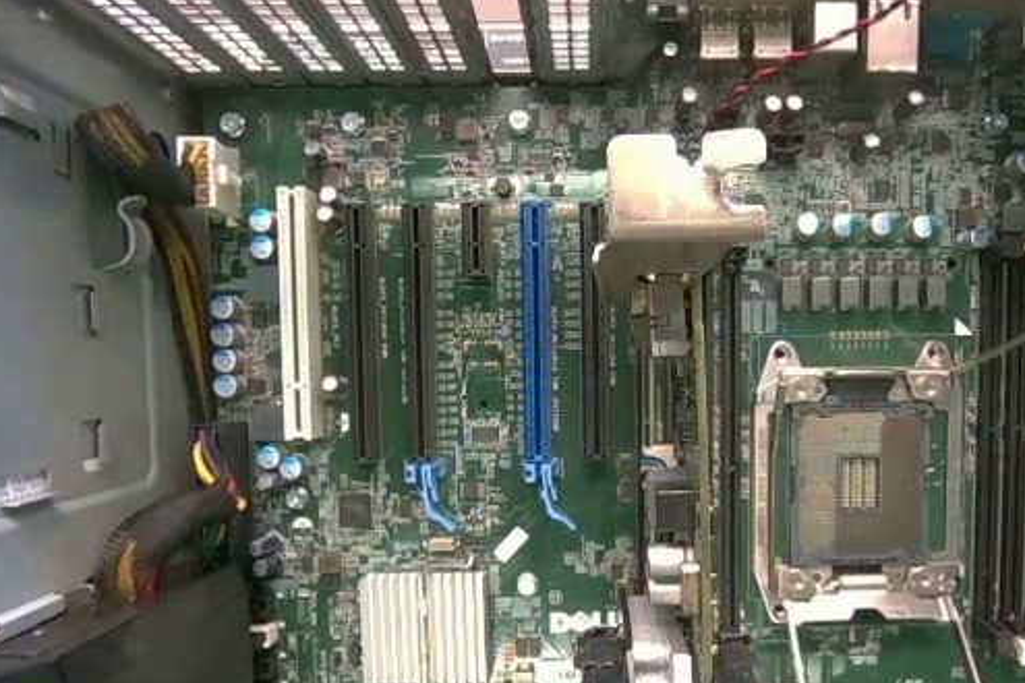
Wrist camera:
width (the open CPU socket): 7.8 cm
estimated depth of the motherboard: 29.3 cm
